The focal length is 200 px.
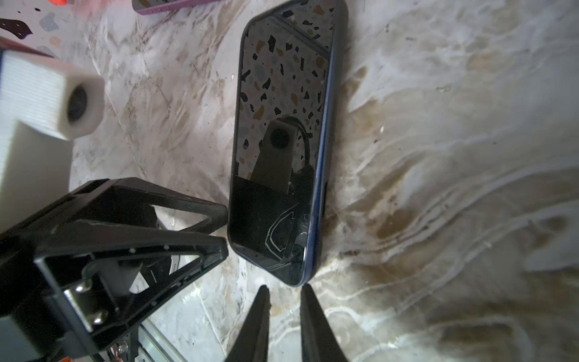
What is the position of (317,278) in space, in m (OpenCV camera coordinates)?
(0.020, 0.057, 0.126)

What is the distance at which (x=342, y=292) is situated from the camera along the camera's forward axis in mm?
117

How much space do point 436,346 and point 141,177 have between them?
303mm

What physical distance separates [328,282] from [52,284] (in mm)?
134

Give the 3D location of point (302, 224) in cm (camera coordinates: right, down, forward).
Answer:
(0.9, 2.4, 11.5)

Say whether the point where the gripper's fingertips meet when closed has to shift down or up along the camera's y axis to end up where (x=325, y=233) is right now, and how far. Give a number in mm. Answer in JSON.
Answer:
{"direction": "up", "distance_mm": 20}

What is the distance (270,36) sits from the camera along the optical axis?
118 mm

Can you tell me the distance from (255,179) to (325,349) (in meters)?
0.092

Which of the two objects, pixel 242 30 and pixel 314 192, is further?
pixel 242 30

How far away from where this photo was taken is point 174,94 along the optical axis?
20.0cm

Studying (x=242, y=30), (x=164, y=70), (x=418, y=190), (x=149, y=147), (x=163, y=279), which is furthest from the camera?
(x=149, y=147)

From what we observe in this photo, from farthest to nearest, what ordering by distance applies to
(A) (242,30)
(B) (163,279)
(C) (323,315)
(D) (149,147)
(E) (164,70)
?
1. (D) (149,147)
2. (E) (164,70)
3. (A) (242,30)
4. (B) (163,279)
5. (C) (323,315)

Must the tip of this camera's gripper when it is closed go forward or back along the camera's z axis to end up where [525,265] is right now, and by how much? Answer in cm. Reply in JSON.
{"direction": "back", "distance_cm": 1.7}

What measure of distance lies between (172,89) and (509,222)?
0.834 feet

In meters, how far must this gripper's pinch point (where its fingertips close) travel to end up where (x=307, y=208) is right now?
0.042

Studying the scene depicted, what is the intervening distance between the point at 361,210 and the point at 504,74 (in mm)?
76

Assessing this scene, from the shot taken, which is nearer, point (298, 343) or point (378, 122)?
point (378, 122)

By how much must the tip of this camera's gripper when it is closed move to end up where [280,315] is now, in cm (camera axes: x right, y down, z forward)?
(-0.3, 3.9, 4.9)

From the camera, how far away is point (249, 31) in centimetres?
12.6

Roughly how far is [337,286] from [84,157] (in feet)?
1.574

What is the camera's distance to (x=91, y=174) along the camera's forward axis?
0.356 m

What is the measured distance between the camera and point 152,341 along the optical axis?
259 mm

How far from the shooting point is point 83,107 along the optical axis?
0.106 m

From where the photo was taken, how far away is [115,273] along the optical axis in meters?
0.113

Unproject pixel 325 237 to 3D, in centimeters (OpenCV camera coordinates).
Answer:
(2.4, 3.2, 12.1)

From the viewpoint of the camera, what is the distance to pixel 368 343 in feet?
0.364

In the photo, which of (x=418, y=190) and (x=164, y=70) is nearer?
(x=418, y=190)
